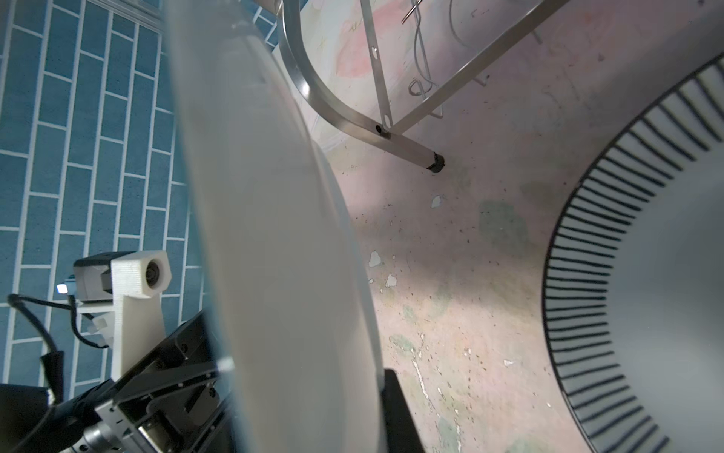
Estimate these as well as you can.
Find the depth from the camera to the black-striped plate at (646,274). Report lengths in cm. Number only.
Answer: 13.1
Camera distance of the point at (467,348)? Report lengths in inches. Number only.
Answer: 8.5
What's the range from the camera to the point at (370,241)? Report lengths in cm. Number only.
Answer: 31.4
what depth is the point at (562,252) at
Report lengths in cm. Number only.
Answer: 13.3
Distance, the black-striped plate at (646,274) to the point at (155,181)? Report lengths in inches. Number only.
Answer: 31.2
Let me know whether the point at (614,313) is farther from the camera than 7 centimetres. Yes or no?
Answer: yes
